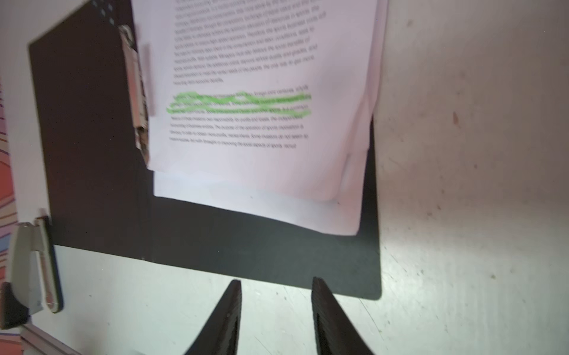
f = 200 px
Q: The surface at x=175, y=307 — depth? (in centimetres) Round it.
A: 23
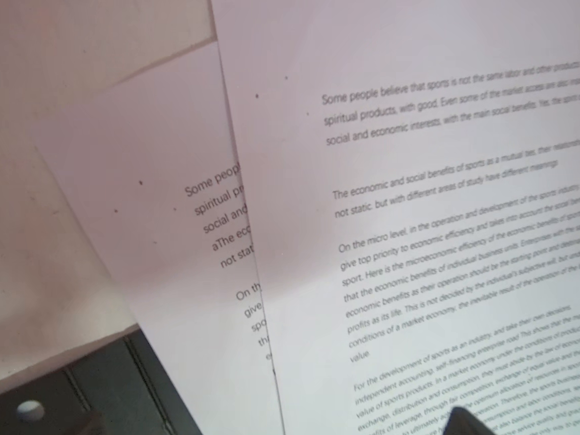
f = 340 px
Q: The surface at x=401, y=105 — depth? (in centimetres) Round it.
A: 13
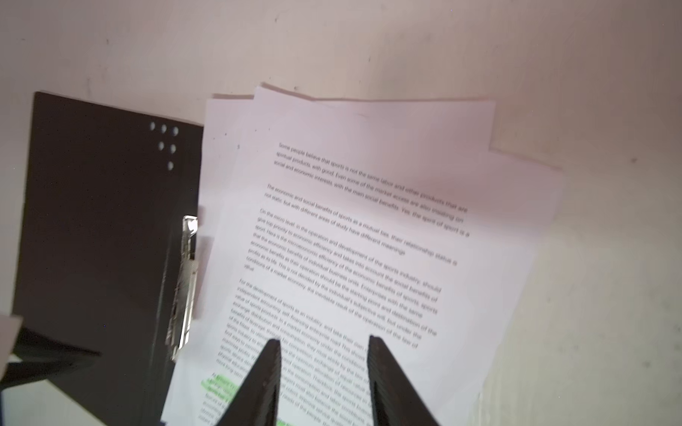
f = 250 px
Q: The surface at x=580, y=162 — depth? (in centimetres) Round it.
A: 15
